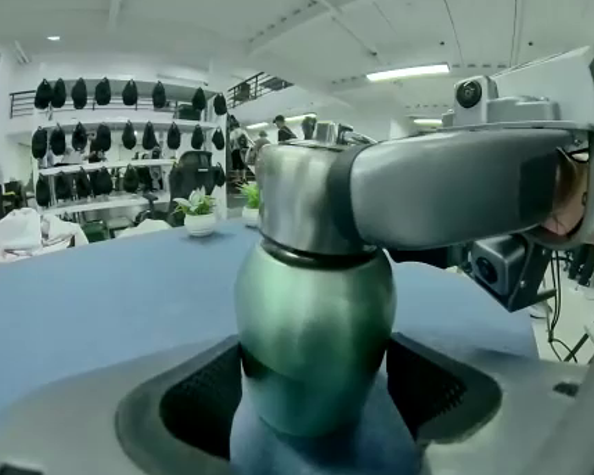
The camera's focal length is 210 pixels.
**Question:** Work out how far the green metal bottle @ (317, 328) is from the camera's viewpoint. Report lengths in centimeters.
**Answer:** 7.5 centimeters

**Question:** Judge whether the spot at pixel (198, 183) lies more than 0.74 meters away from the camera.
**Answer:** Yes

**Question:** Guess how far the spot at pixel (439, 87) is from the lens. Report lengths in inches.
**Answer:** 113.7 inches

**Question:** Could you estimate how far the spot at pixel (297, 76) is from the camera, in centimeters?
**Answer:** 322.0 centimeters

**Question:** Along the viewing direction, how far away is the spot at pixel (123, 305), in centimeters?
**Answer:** 18.8 centimeters

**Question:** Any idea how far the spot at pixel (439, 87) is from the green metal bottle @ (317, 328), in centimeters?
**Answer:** 479.4 centimeters

